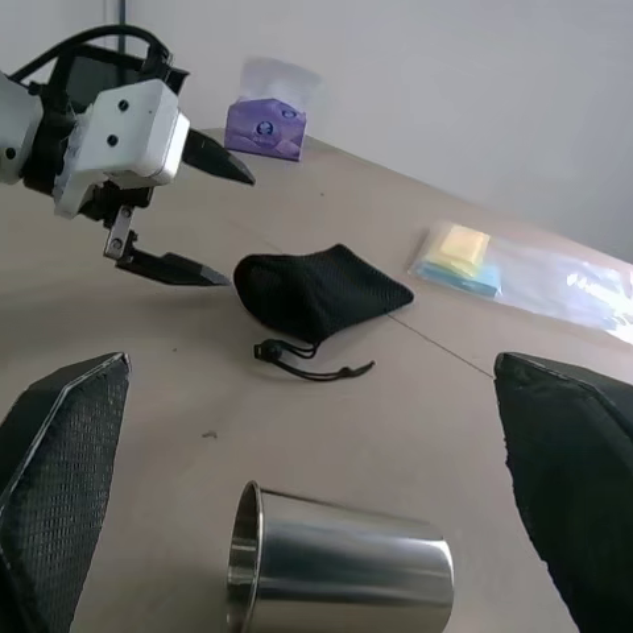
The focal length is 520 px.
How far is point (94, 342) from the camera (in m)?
0.350
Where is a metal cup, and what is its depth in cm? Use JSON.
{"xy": [342, 570], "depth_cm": 18.9}
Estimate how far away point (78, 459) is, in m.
0.076
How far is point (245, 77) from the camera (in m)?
0.743
